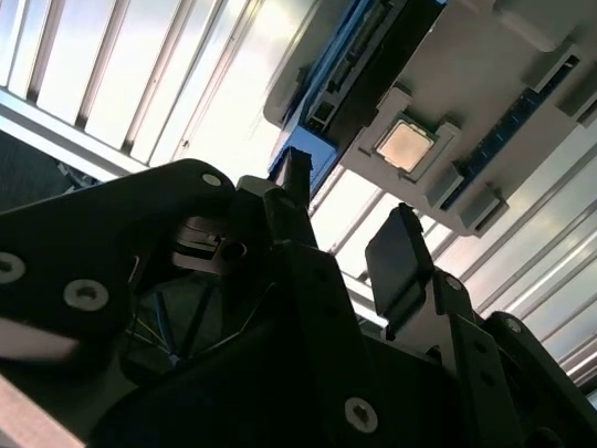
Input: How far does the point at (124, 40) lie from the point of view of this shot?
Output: about 32.6 centimeters
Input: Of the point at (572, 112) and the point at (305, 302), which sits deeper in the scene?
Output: the point at (572, 112)
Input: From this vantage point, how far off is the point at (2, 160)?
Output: about 133.9 centimeters
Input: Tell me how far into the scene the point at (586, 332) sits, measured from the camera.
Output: about 43.1 centimeters
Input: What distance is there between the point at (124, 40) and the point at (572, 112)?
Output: about 32.7 centimeters
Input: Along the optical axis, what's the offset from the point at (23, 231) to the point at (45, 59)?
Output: about 26.6 centimeters
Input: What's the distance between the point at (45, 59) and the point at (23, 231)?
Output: about 33.0 centimeters
